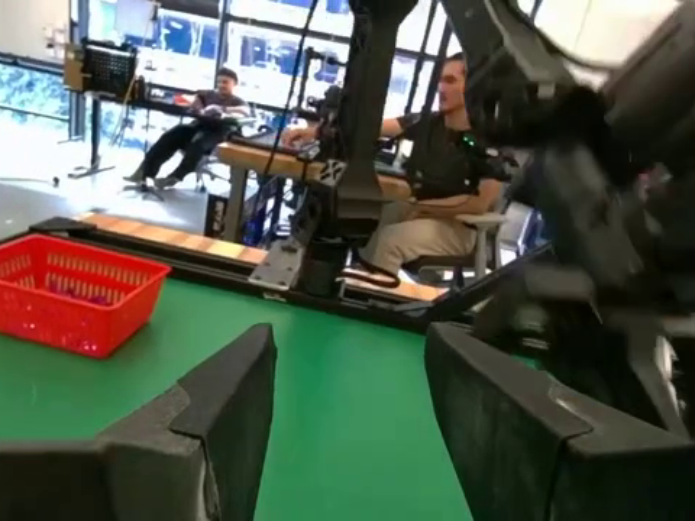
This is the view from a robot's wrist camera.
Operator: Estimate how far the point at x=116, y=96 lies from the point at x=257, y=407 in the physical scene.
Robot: 3.96 metres.
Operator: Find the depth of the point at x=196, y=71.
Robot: 3.56 metres.
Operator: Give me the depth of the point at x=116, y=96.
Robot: 3.41 metres.
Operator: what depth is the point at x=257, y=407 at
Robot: 0.08 metres.
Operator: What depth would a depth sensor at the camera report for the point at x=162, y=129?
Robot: 3.65 metres.
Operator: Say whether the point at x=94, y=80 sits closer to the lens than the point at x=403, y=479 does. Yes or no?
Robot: No.
